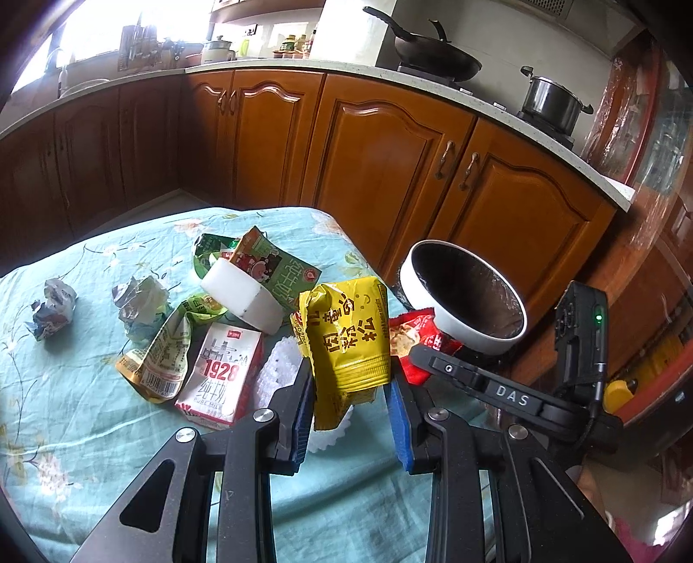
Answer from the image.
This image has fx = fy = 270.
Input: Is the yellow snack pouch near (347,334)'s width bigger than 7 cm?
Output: No.
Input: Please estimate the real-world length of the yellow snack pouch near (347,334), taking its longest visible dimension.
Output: About 5.1 cm.
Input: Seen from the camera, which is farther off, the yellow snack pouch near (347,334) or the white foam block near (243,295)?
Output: I'd go with the white foam block.
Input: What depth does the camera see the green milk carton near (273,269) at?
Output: It's about 24.7 cm away.
